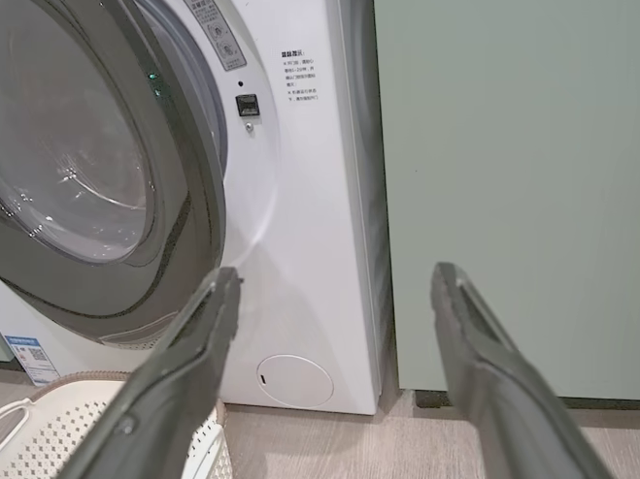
camera to the surface at (x=600, y=303) distance pls
Use cm. Just the number.
Answer:
52.3
Tell me the distance from the camera to the surface at (x=117, y=281). Use cm. Just the number.
Answer:
58.6
distance from camera to the surface at (x=38, y=465) in cm? Just the number.
Answer:
65.1
Of the surface at (x=136, y=271) and the surface at (x=449, y=32), which has the smaller depth?
Answer:
surface at (x=449, y=32)
whats closer to the camera the surface at (x=323, y=198) or the surface at (x=286, y=333)
Answer:
surface at (x=323, y=198)
Distance, the surface at (x=600, y=303) to the surface at (x=449, y=32) in cm? Just the number.
Answer:
34.5
